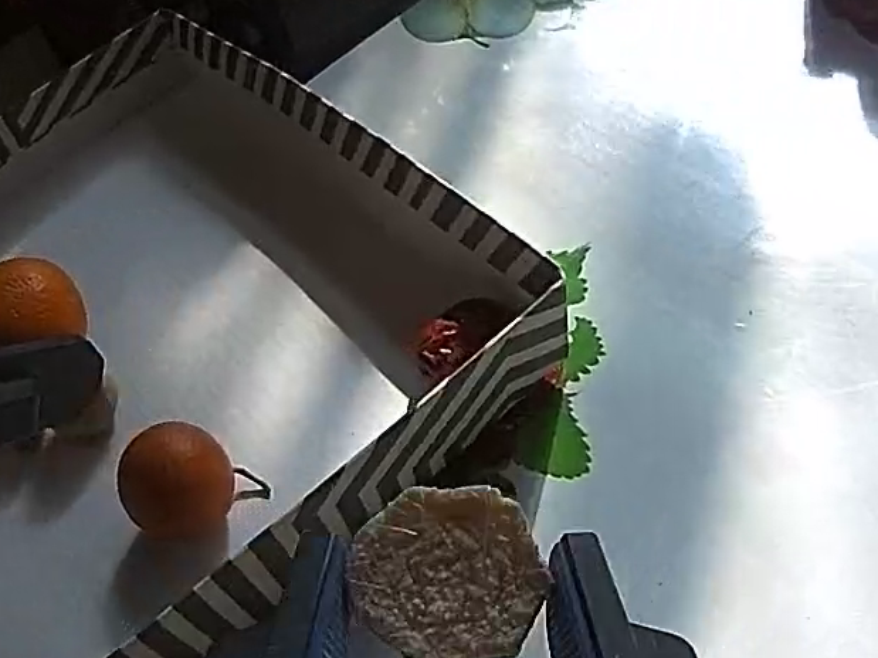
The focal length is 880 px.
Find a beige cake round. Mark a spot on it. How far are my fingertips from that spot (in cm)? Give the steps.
Where the fingertips would meet: pixel (438, 582), depth ~ 12.9 cm
Beige cake round: pixel (443, 570), depth ~ 11.5 cm
Ahead = object depth - fingertip depth = 11.5 - 12.9 = -1.4 cm
Right of the fingertips ~ 0.0 cm
Down from the fingertips ~ -0.6 cm
Straight-line distance = sqrt(ahead**2 + right**2 + down**2) = sqrt((-1.4)**2 + 0.0**2 + (-0.6)**2) = 1.5 cm
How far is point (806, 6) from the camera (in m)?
0.330
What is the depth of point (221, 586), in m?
0.190
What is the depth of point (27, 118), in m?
0.318
